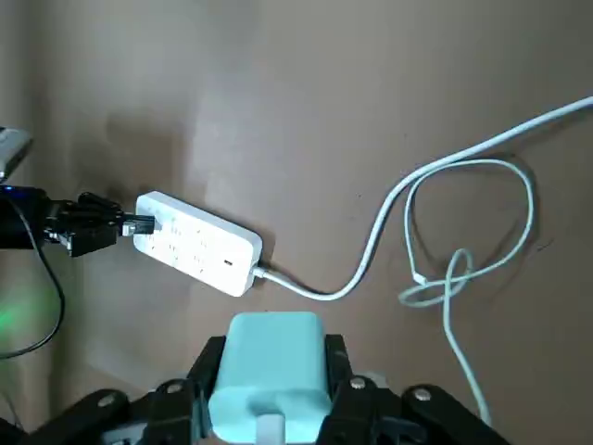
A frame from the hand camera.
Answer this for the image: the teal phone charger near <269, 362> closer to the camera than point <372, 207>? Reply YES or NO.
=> YES
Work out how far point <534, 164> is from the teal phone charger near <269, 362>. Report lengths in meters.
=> 0.338 metres
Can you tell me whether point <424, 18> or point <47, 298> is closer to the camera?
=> point <424, 18>
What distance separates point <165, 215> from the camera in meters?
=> 0.476 metres
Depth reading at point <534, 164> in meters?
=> 0.343 metres
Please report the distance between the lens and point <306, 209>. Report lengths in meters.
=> 0.436 metres
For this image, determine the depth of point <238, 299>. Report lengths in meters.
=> 0.514 metres
